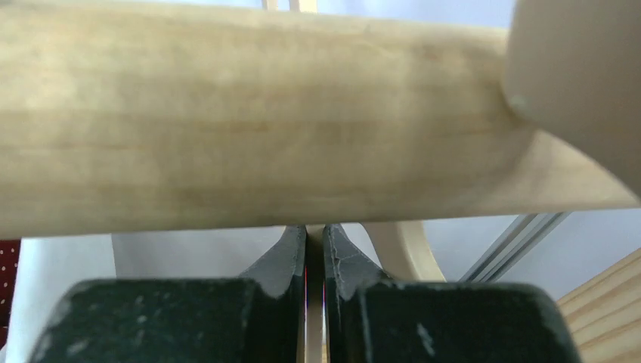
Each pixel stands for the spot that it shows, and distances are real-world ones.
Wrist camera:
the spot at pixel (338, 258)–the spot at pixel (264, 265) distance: 2 cm
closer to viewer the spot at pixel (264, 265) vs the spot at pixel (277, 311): The spot at pixel (277, 311)
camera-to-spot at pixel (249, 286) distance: 3 cm
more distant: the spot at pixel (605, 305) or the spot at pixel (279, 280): The spot at pixel (605, 305)
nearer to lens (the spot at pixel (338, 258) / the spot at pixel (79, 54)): The spot at pixel (79, 54)
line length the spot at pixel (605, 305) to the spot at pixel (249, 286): 23 cm
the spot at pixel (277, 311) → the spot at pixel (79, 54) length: 4 cm
